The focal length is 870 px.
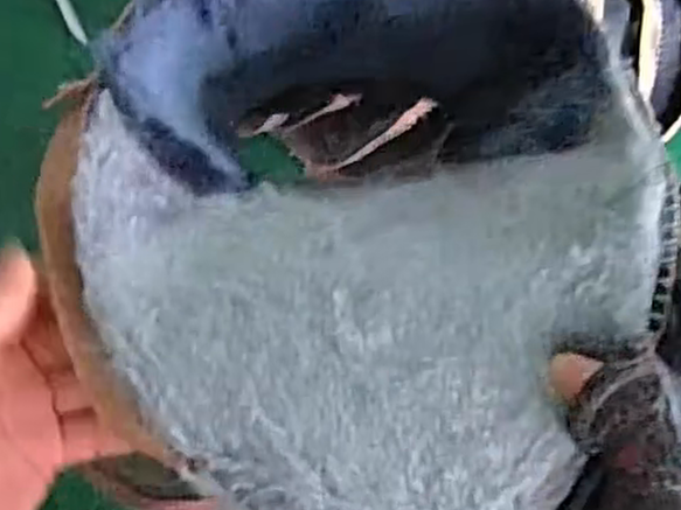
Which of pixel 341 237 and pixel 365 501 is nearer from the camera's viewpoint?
pixel 365 501

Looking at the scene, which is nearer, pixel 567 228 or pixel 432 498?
pixel 432 498

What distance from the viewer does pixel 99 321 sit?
250mm

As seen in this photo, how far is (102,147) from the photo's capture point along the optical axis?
0.277m

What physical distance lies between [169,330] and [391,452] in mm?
73

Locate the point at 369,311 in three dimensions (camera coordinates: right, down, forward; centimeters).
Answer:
(0.9, 1.8, 26.5)

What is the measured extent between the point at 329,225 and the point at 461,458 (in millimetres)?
91

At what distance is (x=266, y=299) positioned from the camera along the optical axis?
0.263 metres

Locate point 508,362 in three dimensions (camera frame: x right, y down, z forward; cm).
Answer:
(5.1, 3.3, 26.3)

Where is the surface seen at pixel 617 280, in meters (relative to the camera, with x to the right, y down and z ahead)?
(0.086, 0.009, 0.277)

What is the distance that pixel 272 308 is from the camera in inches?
10.31

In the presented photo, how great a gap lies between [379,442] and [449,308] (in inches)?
1.90

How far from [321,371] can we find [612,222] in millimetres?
107

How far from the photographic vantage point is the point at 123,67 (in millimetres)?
291

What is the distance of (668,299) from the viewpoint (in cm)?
28.3

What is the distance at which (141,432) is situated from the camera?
0.771ft

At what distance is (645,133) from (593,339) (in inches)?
3.12

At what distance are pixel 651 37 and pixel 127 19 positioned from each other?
1.568 feet

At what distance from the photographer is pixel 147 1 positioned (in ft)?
1.026

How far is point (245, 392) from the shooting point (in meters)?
0.244
